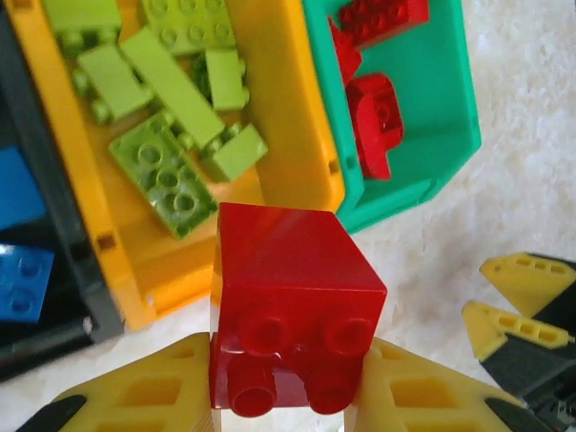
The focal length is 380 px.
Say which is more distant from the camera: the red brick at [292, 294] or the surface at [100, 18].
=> surface at [100, 18]
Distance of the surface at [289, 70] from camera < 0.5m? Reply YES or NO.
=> YES.
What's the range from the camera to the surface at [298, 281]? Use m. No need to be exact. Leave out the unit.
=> 0.07
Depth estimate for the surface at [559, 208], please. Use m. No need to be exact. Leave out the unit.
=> 0.47
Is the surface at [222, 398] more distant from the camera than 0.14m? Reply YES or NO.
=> NO.
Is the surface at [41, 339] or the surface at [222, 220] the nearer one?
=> surface at [222, 220]
